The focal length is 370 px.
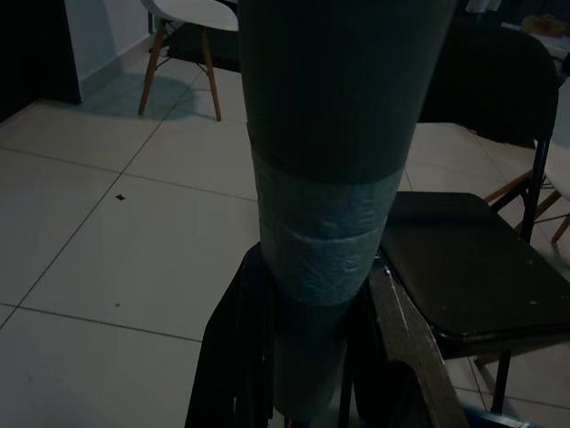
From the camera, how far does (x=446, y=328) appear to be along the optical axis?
551 millimetres

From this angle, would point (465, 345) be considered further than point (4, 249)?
No

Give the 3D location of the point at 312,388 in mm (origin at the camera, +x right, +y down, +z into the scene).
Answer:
(7, 45, 96)

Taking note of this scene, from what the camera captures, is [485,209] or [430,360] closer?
[430,360]

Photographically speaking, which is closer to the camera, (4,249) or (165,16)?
(4,249)

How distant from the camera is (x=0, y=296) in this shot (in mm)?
829

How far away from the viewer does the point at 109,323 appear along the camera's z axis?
32.99 inches

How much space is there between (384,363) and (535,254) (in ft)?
2.861

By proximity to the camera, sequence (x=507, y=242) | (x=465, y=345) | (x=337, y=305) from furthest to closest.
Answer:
(x=507, y=242)
(x=465, y=345)
(x=337, y=305)

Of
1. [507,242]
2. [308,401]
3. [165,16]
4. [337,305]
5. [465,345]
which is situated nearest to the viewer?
[337,305]

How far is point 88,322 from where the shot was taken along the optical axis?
2.723ft

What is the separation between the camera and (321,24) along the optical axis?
0.150 ft

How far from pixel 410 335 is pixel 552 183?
1.109 metres

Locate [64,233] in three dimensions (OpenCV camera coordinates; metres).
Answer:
(-0.582, 0.051, 0.977)

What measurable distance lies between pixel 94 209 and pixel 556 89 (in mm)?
1144

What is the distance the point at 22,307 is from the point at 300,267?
38.47 inches

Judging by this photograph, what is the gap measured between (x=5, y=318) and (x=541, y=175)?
1.170 m

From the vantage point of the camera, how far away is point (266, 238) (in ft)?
0.225

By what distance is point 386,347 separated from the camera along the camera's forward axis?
0.211ft

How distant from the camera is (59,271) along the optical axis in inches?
35.37

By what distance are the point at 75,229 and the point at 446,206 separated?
0.947m

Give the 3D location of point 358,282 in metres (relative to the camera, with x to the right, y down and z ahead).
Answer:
(0.014, 0.013, 0.071)

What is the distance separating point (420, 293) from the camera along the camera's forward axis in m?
0.598
